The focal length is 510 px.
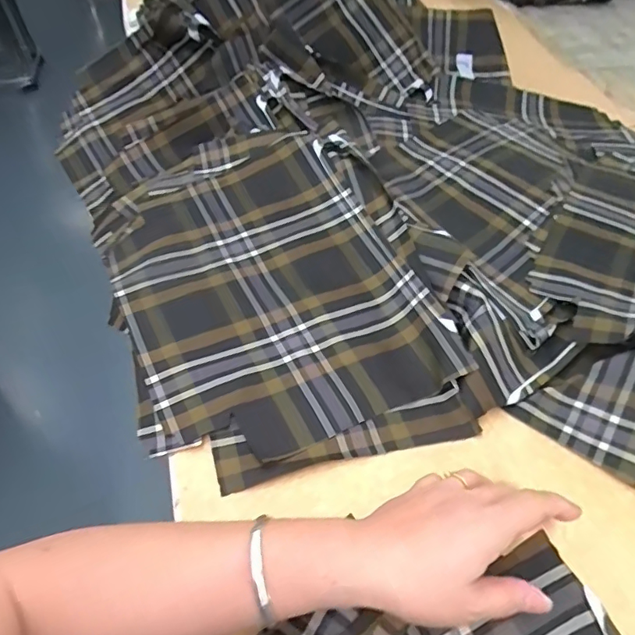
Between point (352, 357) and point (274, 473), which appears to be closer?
point (274, 473)

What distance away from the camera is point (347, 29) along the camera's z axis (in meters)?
0.717

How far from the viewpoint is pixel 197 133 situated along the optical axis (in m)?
0.648

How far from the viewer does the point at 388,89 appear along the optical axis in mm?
742

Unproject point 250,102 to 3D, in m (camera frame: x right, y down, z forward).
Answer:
(-0.086, -0.277, 0.656)

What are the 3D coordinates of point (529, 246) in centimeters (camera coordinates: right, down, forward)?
(23.6, -7.9, 57.4)

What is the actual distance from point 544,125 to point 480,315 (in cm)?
42.7

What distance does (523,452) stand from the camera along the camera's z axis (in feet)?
1.404

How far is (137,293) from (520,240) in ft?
1.369

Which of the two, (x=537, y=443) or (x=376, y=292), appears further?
(x=376, y=292)

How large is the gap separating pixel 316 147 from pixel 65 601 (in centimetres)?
49.7

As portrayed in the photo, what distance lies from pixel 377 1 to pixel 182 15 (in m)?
0.276

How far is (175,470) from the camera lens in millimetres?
387

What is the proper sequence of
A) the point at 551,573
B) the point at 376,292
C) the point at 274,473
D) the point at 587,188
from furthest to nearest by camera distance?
the point at 587,188, the point at 376,292, the point at 274,473, the point at 551,573

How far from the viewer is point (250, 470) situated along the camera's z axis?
1.291 ft

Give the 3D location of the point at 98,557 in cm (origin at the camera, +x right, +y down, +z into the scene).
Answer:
(-12.1, 13.2, 27.9)

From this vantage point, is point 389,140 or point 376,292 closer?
point 376,292

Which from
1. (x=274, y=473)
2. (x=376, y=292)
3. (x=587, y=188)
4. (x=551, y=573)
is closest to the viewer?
(x=551, y=573)

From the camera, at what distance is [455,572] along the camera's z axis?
27.4 cm

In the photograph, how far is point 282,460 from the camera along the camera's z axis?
15.78 inches

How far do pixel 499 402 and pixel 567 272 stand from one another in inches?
7.38

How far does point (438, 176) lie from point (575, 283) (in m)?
0.206

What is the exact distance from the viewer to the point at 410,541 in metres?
0.279
